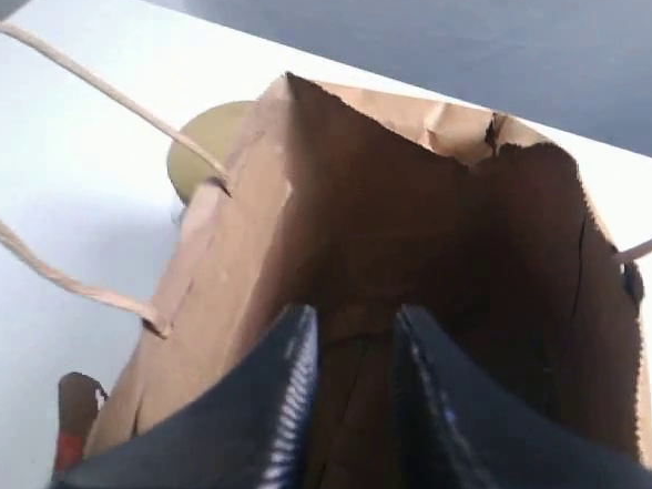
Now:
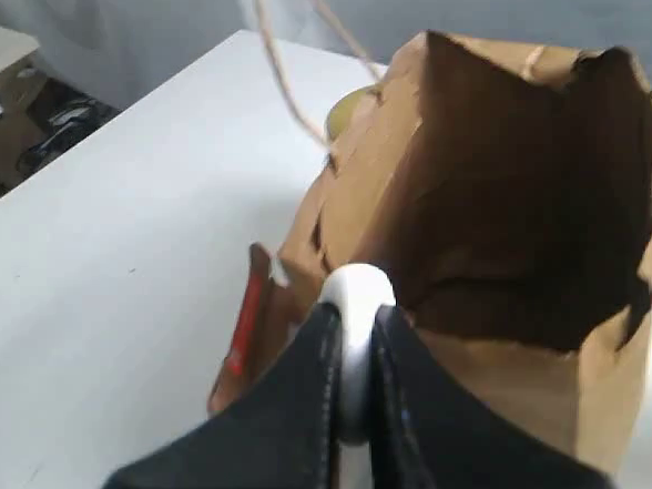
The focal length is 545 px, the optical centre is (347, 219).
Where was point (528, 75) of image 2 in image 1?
[428, 143]
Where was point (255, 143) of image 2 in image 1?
[98, 144]
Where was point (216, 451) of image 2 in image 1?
on the gripper
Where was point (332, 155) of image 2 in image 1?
[148, 320]
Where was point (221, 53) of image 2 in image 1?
[49, 16]
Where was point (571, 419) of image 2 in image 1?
out of view
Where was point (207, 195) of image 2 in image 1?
[37, 220]
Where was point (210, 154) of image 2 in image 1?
[38, 161]
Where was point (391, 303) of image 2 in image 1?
moved
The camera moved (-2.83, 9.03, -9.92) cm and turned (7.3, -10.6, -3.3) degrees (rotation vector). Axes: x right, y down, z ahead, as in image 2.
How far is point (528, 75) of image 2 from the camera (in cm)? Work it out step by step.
Match in image 1: (428, 143)
Lens distortion: small
Without the rotation = (428, 143) rotated by (-7.3, 10.6, 3.3) degrees = (536, 219)
Disparity in y = 219 - 75 = 144 px
Pixels from centre = 219 - 219 = 0 px
Depth = (focal length × move down - pixels from centre × move ahead) / disparity = (545 × 9.03 - 0 × (-9.92)) / 144 = (4921.35 - 0) / 144 = 4921.35 / 144 = 34.2 cm
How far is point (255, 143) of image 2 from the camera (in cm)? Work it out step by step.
Match in image 1: (98, 144)
Lens distortion: small
Without the rotation = (98, 144) rotated by (-7.3, 10.6, 3.3) degrees = (216, 206)
Disparity in y = 206 - 143 = 63 px
Pixels from centre = 206 - 219 = -13 px
Depth = (focal length × move down - pixels from centre × move ahead) / disparity = (545 × 9.03 - (-13) × (-9.92)) / 63 = (4921.35 - 128.96) / 63 = 4792.39 / 63 = 76.1 cm
